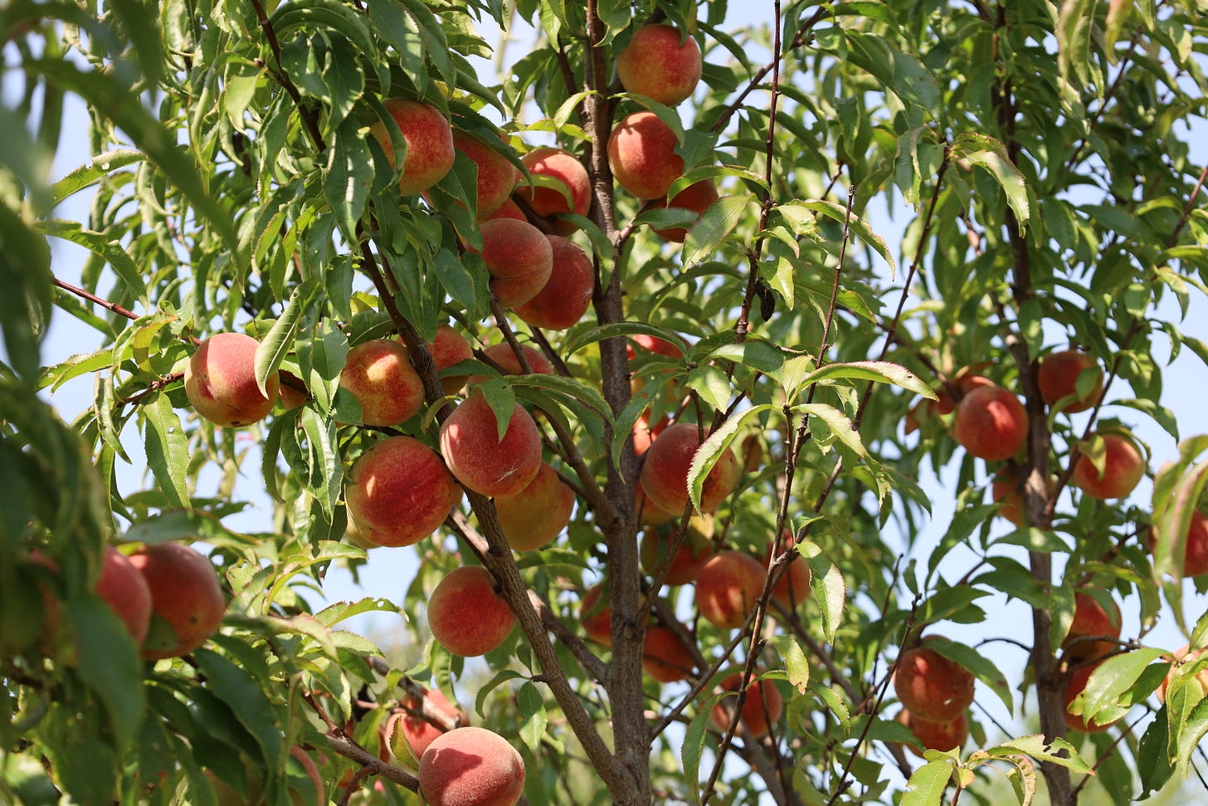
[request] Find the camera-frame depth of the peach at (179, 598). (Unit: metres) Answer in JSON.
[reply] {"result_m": 1.0}
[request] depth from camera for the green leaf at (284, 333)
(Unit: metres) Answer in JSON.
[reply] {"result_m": 1.3}
